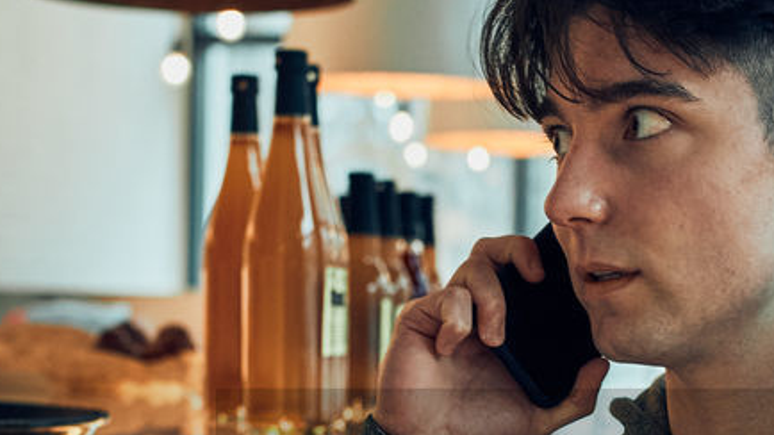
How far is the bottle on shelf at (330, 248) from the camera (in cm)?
140.7
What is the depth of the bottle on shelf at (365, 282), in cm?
150.8
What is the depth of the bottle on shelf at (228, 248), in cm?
139.4
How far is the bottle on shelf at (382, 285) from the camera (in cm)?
153.7
